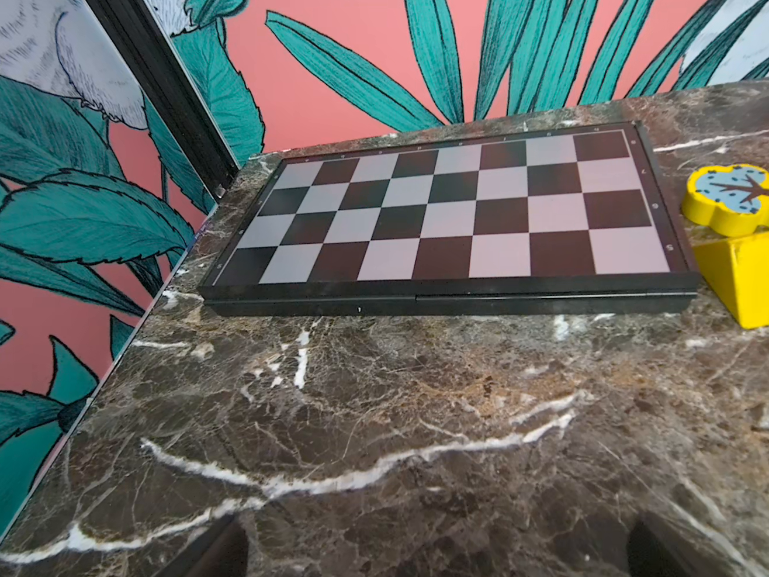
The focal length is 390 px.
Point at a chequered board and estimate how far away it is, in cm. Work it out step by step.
Location: (535, 206)
Edges: (253, 217), (646, 200)
Span in pixels = √((646 - 253)² + (217 - 200)²) = 393 px
True span ≈ 25.7 cm
Depth = focal length × true span / span in pixels = 390 × 25.7 / 393 = 25.5 cm
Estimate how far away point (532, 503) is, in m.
0.161
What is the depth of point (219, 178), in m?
0.439
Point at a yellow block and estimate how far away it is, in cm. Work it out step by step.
Location: (750, 266)
Edges: (741, 237), (759, 326)
Span in pixels = √((759 - 741)² + (326 - 237)²) = 91 px
True span ≈ 4.1 cm
Depth = focal length × true span / span in pixels = 390 × 4.1 / 91 = 17.6 cm
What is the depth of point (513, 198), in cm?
24.5
